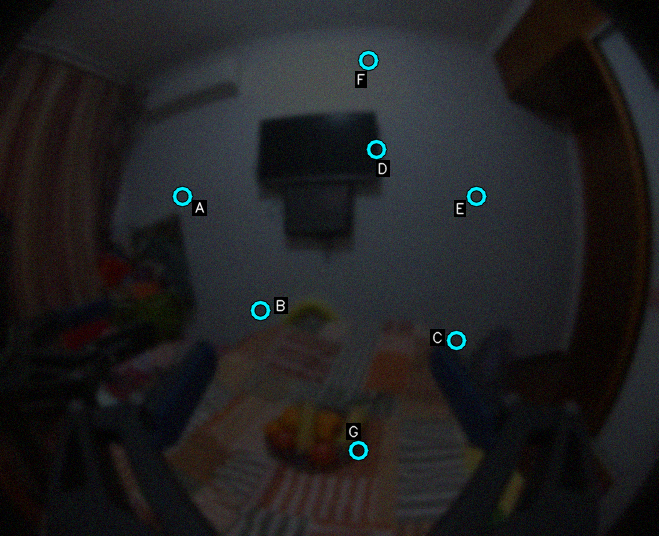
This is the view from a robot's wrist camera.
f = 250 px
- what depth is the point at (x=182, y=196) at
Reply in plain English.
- The camera sees the point at (x=182, y=196) at a depth of 1.61 m.
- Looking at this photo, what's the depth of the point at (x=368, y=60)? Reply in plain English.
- The depth of the point at (x=368, y=60) is 1.28 m.
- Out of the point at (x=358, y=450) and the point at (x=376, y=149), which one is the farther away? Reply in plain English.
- In terms of distance to the camera, between the point at (x=358, y=450) and the point at (x=376, y=149) the larger belongs to the point at (x=376, y=149).
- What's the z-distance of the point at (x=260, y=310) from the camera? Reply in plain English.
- Along the camera's viewing axis, the point at (x=260, y=310) is 1.65 m out.
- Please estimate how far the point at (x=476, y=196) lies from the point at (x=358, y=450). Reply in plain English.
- The vector from the point at (x=476, y=196) to the point at (x=358, y=450) has a length of 1.55 m.
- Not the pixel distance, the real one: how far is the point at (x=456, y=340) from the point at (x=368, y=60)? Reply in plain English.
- The actual distance between the point at (x=456, y=340) and the point at (x=368, y=60) is close to 2.02 m.
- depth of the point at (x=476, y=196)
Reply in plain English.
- From the lens, the point at (x=476, y=196) is about 1.34 m away.
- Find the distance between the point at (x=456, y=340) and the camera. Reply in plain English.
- The distance between the camera and the point at (x=456, y=340) comes out to 1.50 m.
